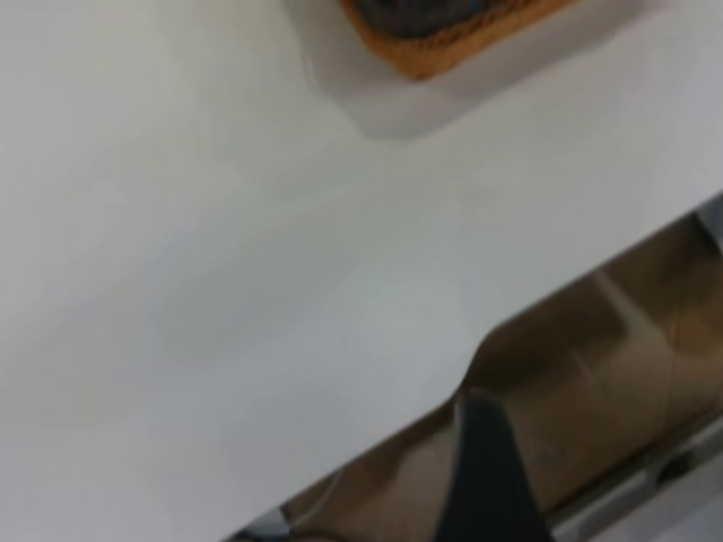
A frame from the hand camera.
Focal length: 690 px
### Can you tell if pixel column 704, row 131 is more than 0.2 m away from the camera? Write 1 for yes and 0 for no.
1

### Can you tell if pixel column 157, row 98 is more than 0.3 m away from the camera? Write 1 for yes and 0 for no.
1

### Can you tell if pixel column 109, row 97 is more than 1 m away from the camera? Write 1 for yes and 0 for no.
0

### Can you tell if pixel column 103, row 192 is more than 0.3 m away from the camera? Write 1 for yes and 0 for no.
1

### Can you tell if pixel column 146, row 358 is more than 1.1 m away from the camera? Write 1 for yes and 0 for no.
0

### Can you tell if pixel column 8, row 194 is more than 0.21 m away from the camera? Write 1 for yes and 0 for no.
1

